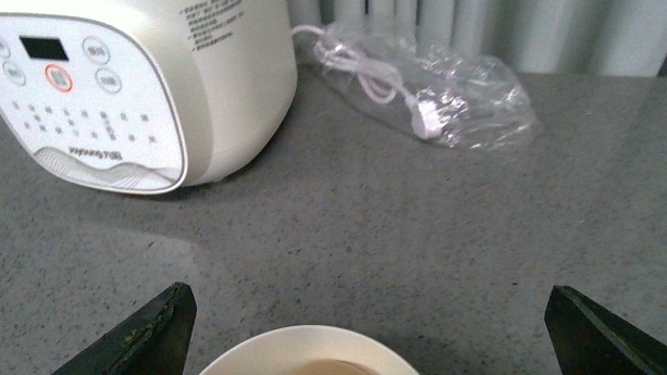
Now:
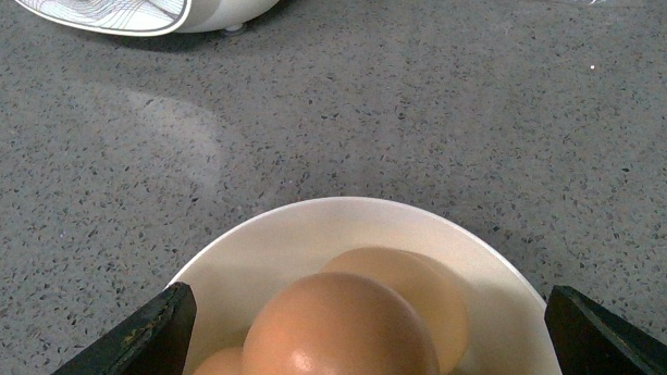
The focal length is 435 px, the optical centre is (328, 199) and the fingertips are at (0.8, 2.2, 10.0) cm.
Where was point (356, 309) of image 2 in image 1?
out of view
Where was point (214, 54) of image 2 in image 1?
[202, 202]
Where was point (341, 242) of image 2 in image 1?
[303, 358]
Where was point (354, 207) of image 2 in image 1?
[312, 332]
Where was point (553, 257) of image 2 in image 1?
[462, 356]
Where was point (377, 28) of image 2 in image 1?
[329, 176]
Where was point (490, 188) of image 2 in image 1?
[416, 304]
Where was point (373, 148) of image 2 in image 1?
[328, 276]
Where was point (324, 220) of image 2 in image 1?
[290, 343]
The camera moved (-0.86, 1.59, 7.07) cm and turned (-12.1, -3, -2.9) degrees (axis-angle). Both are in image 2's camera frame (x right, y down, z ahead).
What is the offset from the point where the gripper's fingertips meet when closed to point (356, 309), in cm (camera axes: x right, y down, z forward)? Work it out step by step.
Same point in image 1: out of view, so can't triangulate
Depth ≈ 7.8 cm
Right of the camera = (x − centre x) × depth ÷ focal length = (356 − 328) × 7.8 ÷ 435 = 0.5 cm
Down from the camera = (y − centre y) × depth ÷ focal length = (309 − 199) × 7.8 ÷ 435 = 2.0 cm
From the fingertips = (right, down, depth) − fingertips = (0.5, 2.0, 7.8) − (0.8, 2.2, 10.0) = (-0.3, -0.2, -2.2) cm
Between the fingers? maybe
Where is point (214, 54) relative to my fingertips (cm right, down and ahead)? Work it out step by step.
Same point in image 1: (202, 202)
Lens distortion: small
With the camera's turn undone = (202, 202) rotated by (12.1, 3, 2.9) degrees = (226, 104)
Disparity in y = 104 − 54 = 50 px
Pixels from centre = 104 − 199 = -95 px
Depth = (focal length × move down − pixels from centre × move ahead) ÷ disparity = (435 × 1.59 − (-95) × 7.07) ÷ 50 = (691.65 − (-671.65)) ÷ 50 = 1363.3 ÷ 50 = 27.3 cm
Right of the camera = (x − centre x) × depth ÷ focal length = (214 − 328) × 27.3 ÷ 435 = -7.2 cm
Down from the camera = (y − centre y) × depth ÷ focal length = (54 − 199) × 27.3 ÷ 435 = -9.1 cm
From the fingertips = (right, down, depth) − fingertips = (-7.2, -9.1, 27.3) − (0.8, 2.2, 10.0) = (-8.0, -11.3, 17.3) cm
Between the fingers? no
